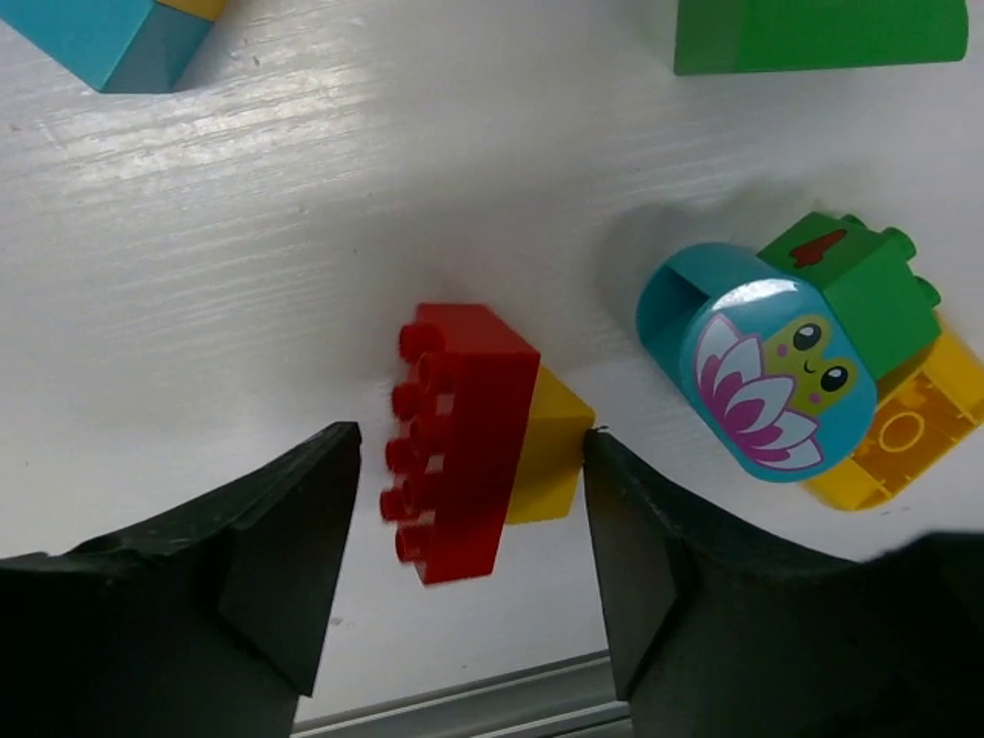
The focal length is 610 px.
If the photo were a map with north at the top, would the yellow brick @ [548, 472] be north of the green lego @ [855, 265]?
no

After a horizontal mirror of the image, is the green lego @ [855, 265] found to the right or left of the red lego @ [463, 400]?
left

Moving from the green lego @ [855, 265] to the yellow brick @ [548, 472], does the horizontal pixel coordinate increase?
no

